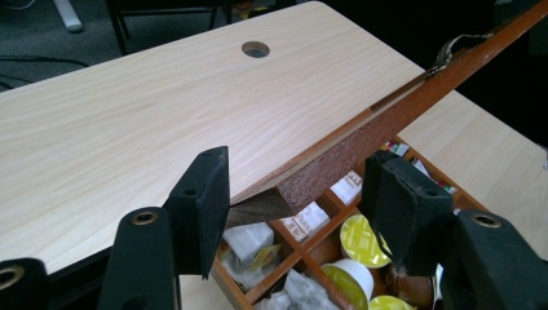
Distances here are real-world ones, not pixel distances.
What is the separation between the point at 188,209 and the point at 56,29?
71.46 inches

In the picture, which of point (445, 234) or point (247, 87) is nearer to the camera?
point (445, 234)

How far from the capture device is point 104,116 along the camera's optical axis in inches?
14.09

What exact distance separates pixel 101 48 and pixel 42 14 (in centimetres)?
41.2

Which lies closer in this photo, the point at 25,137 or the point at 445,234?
the point at 445,234

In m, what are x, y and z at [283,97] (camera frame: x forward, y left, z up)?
(0.429, -0.015, 0.088)

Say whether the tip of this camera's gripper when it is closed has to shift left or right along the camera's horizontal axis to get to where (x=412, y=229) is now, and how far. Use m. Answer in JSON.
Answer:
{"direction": "right", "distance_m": 0.023}

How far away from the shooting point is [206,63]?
44.8cm

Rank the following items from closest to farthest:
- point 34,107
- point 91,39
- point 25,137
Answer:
point 25,137
point 34,107
point 91,39

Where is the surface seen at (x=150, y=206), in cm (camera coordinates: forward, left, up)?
(30.0, 13.2, -5.4)

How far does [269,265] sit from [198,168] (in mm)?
198

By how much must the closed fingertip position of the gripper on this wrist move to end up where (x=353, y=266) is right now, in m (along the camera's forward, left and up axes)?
(0.138, -0.062, -0.093)

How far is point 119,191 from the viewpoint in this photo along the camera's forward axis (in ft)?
0.99

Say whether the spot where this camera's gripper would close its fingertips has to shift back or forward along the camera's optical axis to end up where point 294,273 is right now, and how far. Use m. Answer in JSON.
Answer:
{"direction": "forward", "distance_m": 0.125}

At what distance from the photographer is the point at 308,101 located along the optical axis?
1.417ft

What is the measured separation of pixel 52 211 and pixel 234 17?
5.320ft

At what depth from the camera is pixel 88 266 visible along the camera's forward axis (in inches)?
2.40

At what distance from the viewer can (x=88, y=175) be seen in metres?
0.31

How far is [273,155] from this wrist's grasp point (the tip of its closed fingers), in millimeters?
249

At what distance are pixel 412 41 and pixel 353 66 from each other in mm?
247

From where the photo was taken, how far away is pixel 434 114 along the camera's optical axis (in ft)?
1.51

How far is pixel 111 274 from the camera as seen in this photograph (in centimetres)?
4.9

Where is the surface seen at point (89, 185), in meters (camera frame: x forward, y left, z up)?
(0.303, 0.200, -0.033)

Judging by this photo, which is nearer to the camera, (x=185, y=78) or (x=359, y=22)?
(x=185, y=78)

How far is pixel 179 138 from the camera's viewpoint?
355mm

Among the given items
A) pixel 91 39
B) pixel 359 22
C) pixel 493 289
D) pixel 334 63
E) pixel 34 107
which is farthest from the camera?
pixel 91 39

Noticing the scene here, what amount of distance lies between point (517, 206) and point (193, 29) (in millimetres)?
1576
